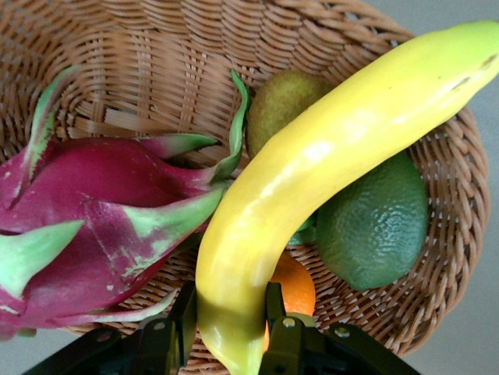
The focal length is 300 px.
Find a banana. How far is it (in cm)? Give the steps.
Pixel: (312, 172)
Endpoints: (201, 333), (445, 29)
Size in pixels = sqrt((445 - 201)**2 + (333 - 29)**2) = 390 px
Actual size ~ 17.2 cm
Distance from the camera = focal length * actual size / size in pixels = 300 * 17.2 / 390 = 13.2 cm
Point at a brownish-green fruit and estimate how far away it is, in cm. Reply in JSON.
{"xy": [284, 98], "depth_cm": 16.3}
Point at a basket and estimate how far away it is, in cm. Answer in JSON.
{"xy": [156, 77], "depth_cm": 21.4}
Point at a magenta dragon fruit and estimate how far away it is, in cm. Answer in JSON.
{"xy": [86, 195], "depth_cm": 14.4}
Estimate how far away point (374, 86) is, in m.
0.121
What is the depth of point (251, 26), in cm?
17.2
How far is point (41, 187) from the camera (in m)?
0.142
